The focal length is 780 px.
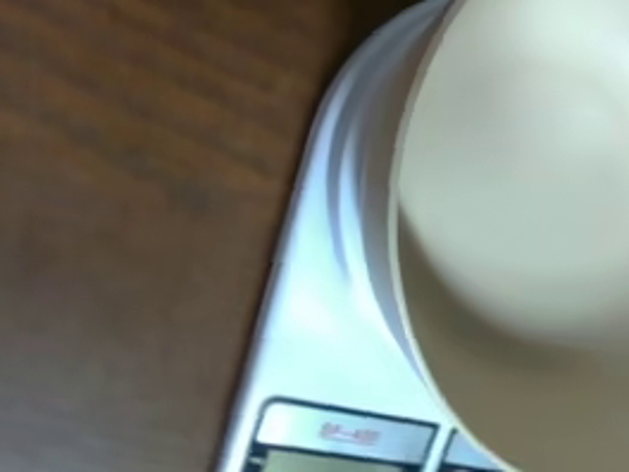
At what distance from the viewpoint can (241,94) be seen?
0.27 metres

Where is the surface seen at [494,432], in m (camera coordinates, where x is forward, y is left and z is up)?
(0.208, -0.050, -0.055)

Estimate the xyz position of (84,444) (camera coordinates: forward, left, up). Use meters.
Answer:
(0.264, 0.074, -0.069)

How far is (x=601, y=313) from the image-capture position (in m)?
0.27

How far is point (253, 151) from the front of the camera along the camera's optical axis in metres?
0.27

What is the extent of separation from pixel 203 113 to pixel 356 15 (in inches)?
2.50

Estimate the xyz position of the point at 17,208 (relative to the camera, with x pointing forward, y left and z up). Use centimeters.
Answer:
(25.4, 8.7, 0.7)

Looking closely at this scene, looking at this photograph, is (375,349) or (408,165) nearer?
(408,165)

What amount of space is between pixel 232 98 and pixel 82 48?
0.152 feet

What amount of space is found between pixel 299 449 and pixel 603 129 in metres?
0.16

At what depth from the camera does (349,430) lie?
0.27 meters

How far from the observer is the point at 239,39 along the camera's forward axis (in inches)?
10.57

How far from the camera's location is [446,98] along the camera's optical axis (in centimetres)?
24.4

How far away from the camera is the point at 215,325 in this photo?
274 millimetres

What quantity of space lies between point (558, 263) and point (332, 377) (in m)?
0.09

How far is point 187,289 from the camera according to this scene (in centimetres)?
27.0

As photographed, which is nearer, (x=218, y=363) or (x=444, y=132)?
(x=444, y=132)

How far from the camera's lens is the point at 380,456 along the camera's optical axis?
0.902ft

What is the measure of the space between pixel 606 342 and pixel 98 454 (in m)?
0.18

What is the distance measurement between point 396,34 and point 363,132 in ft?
0.15
